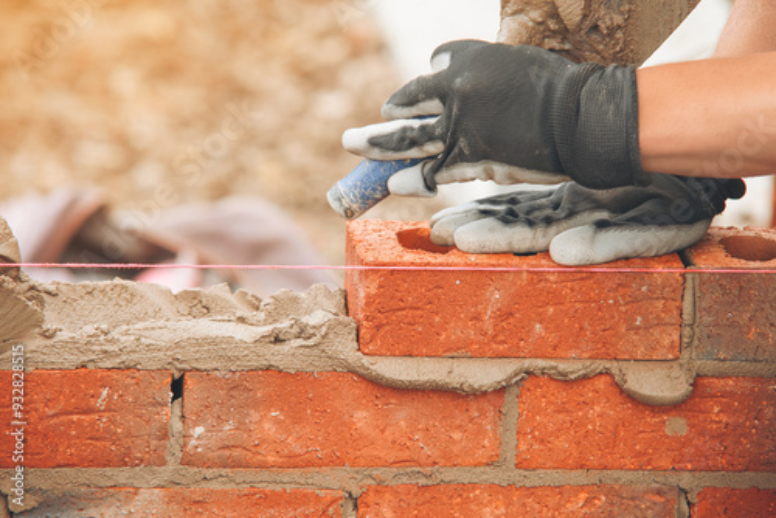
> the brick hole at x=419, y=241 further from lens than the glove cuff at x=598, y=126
Yes
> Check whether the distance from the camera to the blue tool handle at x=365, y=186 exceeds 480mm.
Yes
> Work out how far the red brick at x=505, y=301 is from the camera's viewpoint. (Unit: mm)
About 783mm
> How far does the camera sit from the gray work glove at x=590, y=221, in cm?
About 81.2cm
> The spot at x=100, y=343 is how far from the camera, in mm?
About 771mm
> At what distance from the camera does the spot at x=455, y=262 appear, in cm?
About 77.8cm
